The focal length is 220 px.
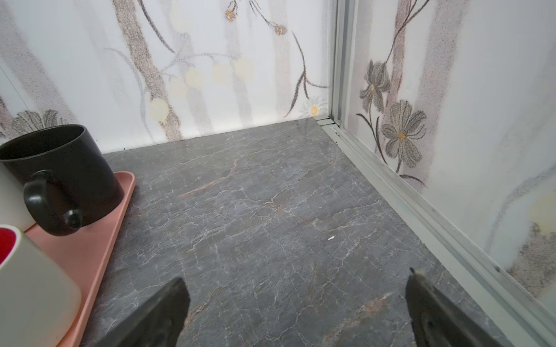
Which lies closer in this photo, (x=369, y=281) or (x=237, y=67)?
(x=369, y=281)

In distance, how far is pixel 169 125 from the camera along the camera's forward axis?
1.626 ft

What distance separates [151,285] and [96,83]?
1.291 feet

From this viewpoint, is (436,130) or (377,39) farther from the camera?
(377,39)

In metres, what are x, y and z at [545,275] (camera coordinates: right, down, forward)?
(0.269, 0.097, 0.202)

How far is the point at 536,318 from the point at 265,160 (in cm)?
36.1

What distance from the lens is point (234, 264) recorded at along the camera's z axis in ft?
0.778

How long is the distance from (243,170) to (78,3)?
0.368 metres

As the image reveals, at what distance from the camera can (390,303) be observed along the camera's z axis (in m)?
0.191

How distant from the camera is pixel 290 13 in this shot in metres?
0.437

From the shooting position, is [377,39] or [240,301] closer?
[240,301]

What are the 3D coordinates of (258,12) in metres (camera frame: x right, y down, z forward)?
(-0.036, -0.298, 0.426)

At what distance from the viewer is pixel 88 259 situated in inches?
10.19

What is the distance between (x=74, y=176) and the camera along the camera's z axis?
0.898ft

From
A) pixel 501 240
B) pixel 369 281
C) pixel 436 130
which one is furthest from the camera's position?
pixel 436 130

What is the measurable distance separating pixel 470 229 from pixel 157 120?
1.892ft

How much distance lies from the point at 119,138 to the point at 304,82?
0.417m

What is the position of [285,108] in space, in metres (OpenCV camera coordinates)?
(0.022, -0.151, 0.533)

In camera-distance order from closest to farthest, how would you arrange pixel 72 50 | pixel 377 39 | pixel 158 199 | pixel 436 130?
1. pixel 436 130
2. pixel 158 199
3. pixel 377 39
4. pixel 72 50

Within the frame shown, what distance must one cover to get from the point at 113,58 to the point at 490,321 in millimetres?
619

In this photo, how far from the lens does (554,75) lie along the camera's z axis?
165 millimetres

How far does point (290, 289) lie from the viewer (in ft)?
0.692

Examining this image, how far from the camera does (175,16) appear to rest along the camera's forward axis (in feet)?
1.331
